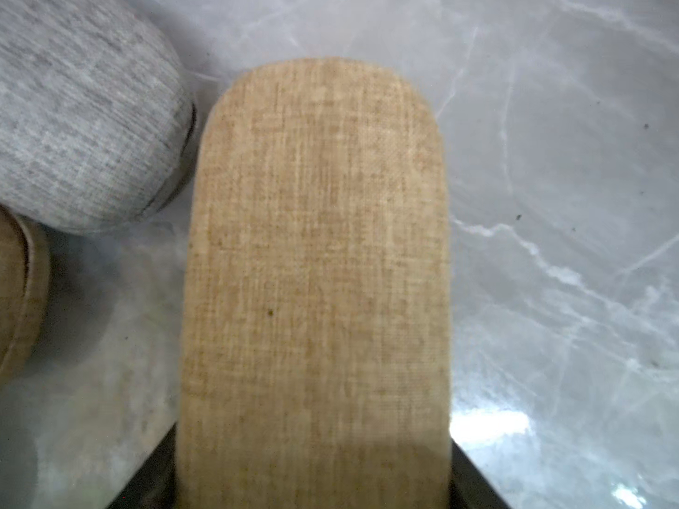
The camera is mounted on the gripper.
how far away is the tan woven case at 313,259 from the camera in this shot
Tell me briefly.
6.2 cm or so.
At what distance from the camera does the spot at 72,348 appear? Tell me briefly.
Looks like 9.1 cm.
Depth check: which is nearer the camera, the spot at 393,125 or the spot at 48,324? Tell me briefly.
the spot at 393,125
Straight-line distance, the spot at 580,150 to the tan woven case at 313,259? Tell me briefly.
Around 10.7 cm, point to point.
